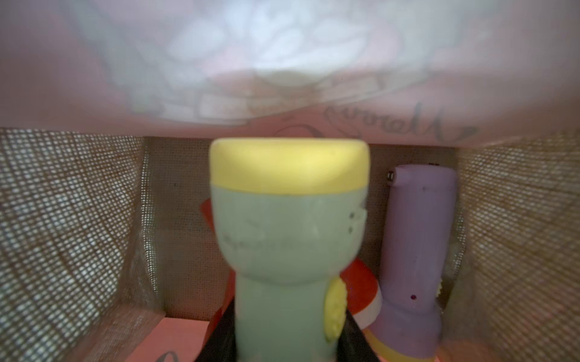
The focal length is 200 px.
Reaching the lilac flashlight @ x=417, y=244 means the fingers travel 8.0 cm right, 0.2 cm up and 3.3 cm forward.
